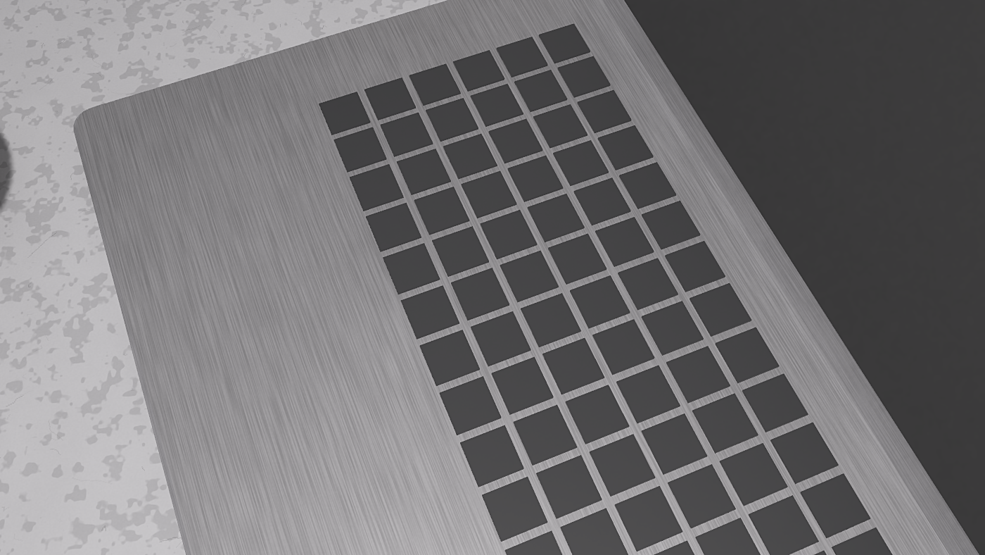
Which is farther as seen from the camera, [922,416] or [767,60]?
[767,60]

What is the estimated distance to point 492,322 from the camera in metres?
0.356

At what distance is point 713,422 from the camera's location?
0.338 m

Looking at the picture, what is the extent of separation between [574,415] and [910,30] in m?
0.161

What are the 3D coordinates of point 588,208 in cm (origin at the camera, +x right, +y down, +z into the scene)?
(3.6, -2.6, 37.9)

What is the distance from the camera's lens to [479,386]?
344mm

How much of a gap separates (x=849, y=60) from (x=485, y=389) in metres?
0.162

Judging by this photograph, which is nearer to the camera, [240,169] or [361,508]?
[361,508]

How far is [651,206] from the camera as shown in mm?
381

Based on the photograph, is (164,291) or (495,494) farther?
(164,291)

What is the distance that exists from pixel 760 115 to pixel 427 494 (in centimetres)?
17.8

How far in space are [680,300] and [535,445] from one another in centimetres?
7.6

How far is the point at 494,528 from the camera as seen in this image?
0.322 meters

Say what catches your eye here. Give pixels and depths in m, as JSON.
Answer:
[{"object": "laptop", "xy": [566, 281], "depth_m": 0.364}]

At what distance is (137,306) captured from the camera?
36.0 cm

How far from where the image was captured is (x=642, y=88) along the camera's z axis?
40.8cm

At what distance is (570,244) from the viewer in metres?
0.372

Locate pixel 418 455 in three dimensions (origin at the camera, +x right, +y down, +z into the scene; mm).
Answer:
(-24, 58, 334)
